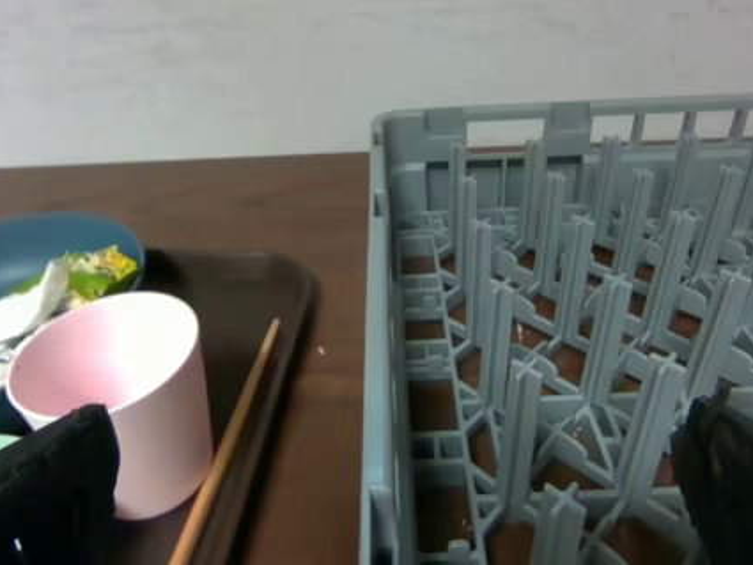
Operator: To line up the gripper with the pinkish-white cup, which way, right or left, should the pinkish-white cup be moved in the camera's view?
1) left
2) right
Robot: 2
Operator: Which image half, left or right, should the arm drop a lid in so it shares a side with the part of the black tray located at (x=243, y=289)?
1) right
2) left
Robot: 2
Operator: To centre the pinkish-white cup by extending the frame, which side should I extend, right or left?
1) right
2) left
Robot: 2
